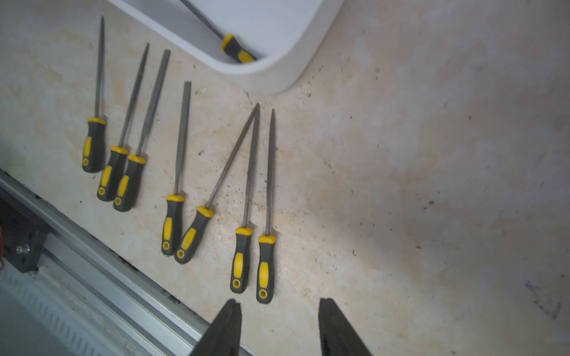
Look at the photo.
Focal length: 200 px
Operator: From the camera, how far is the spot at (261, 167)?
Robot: around 7.8in
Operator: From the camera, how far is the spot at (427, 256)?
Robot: around 6.5in
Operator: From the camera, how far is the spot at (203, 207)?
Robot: around 8.0in
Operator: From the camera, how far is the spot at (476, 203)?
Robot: around 6.1in
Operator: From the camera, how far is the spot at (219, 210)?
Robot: around 8.2in
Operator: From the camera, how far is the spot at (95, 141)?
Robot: around 9.2in
